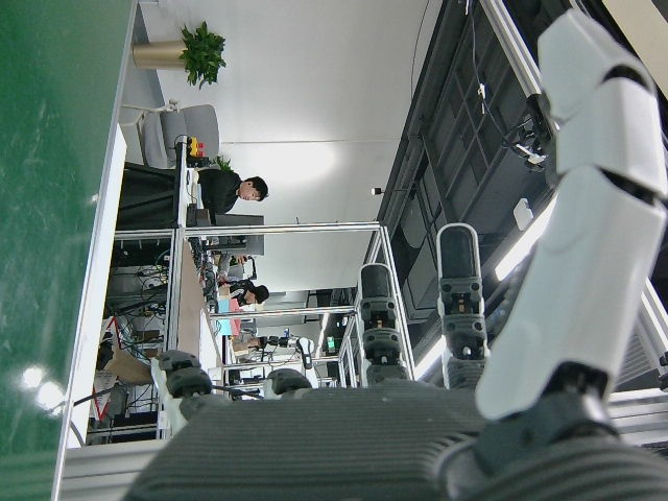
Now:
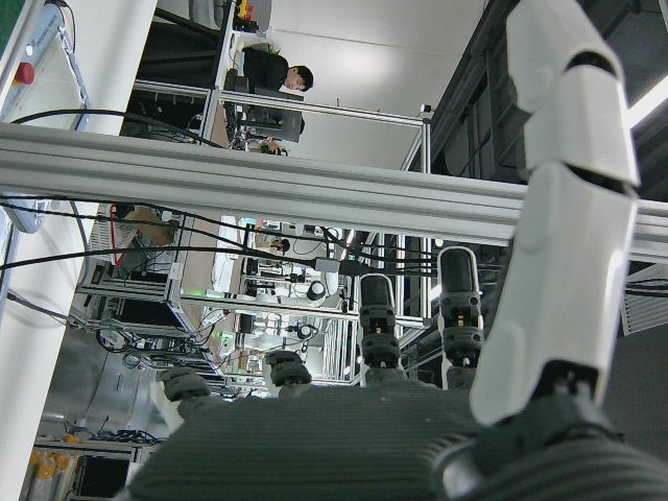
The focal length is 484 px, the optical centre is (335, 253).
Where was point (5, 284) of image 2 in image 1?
out of view
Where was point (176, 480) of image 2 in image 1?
on the gripper
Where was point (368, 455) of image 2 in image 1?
on the gripper
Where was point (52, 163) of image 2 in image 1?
[84, 485]
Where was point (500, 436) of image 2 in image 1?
on the gripper
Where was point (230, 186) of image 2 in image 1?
hidden
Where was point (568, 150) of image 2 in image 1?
moved
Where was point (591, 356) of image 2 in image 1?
on the gripper
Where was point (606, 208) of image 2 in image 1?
moved
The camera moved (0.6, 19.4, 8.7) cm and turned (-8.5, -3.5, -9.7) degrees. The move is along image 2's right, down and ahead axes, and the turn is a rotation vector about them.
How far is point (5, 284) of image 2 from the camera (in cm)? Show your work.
In image 1: out of view, so can't triangulate
Depth by eye ≈ 73.8 cm
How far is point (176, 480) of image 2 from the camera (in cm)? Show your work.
In image 1: it moves with the camera, so can't triangulate
Depth by eye ≈ 8.6 cm
